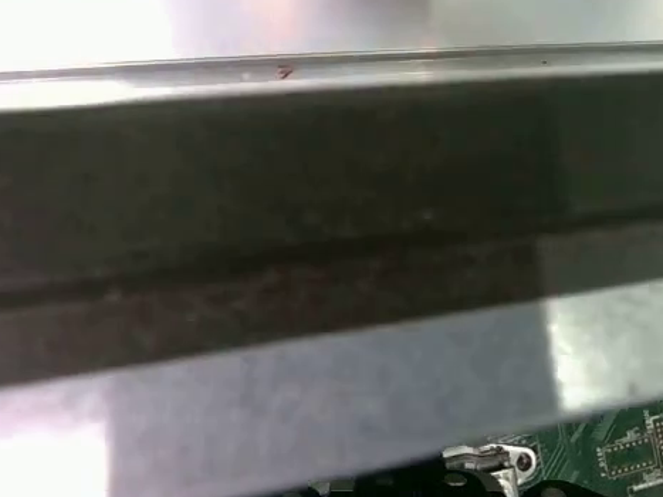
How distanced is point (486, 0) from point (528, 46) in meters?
0.026

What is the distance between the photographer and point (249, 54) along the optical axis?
0.689 feet

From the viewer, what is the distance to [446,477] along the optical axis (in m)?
0.115

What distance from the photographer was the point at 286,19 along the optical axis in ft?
0.705

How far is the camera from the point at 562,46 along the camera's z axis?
0.749 ft

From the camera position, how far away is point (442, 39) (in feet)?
0.729

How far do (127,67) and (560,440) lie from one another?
0.653 feet

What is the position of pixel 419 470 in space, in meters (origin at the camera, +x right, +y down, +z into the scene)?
(0.019, 0.047, 0.118)

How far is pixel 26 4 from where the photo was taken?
201 mm

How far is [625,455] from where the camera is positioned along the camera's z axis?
0.624 ft

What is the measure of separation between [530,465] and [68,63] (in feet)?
0.685

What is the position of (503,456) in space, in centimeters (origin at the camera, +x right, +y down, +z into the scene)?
(5.6, 6.7, 18.0)

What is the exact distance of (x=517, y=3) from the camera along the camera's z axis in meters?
0.230

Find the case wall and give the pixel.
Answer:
(376, 176)

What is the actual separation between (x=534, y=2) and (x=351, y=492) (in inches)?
8.34
